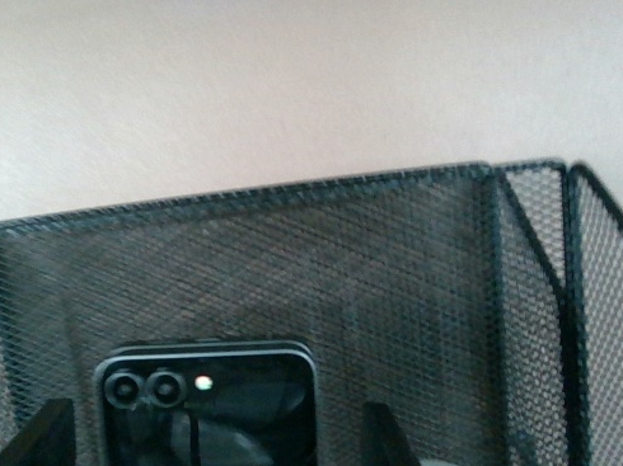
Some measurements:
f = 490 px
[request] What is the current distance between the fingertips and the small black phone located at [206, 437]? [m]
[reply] Looks like 0.011 metres.
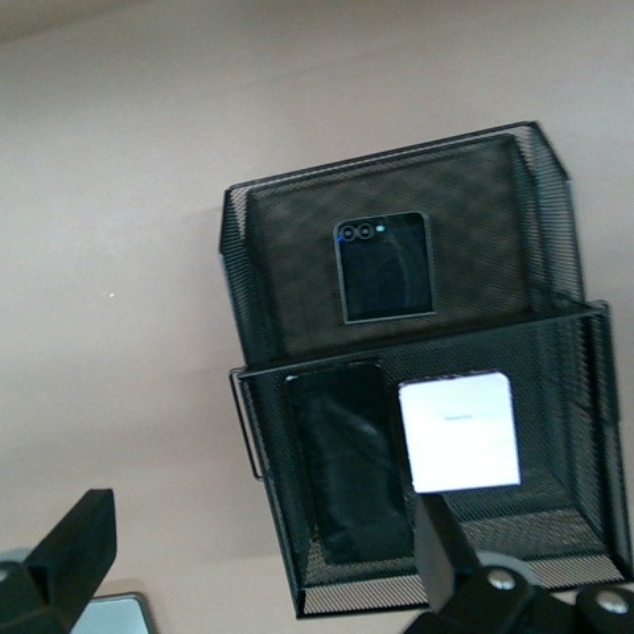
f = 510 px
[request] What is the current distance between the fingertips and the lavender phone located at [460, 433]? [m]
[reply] Looks like 0.231 metres.
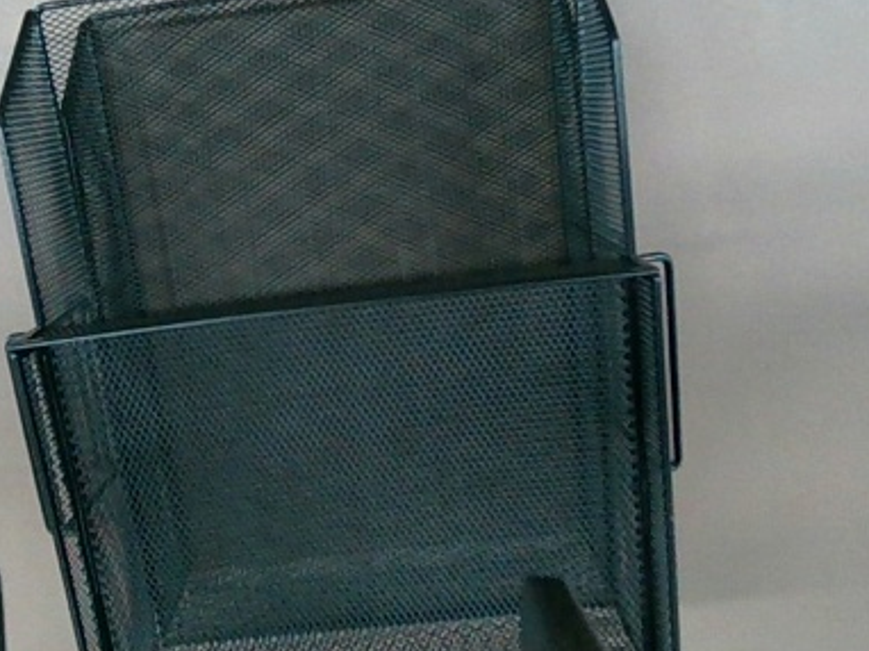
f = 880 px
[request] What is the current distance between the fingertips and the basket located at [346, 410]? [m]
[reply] Looks like 0.319 metres.
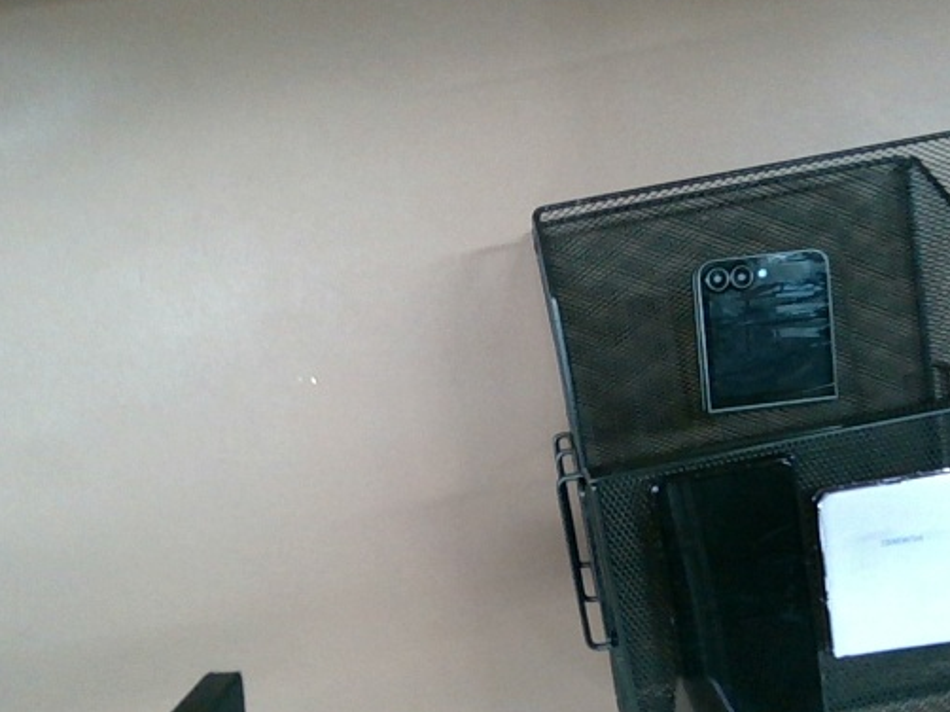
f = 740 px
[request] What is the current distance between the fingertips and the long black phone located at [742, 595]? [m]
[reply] Looks like 0.231 metres.
